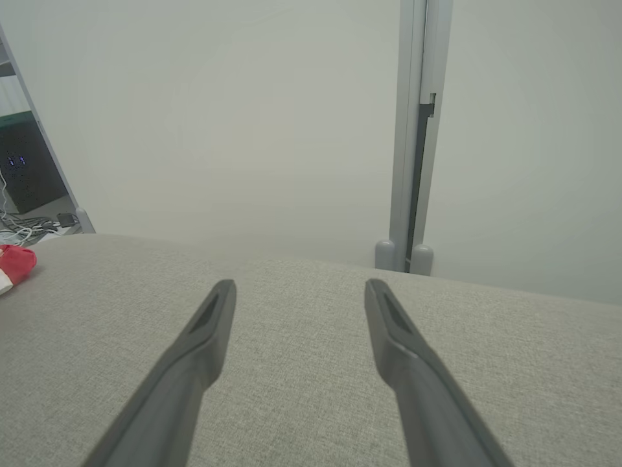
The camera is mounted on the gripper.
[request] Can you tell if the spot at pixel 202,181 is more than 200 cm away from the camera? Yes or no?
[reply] no
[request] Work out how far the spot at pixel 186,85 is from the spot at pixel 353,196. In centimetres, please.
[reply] Roughly 41.3 cm in a straight line.
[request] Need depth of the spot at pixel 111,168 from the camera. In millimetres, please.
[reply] 866 mm from the camera.
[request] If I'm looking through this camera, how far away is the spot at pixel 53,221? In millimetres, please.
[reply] It's 1480 mm away.
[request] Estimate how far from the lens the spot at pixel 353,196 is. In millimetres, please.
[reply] It's 644 mm away.
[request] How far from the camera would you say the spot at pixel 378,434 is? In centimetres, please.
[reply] Roughly 17.2 cm from the viewpoint.
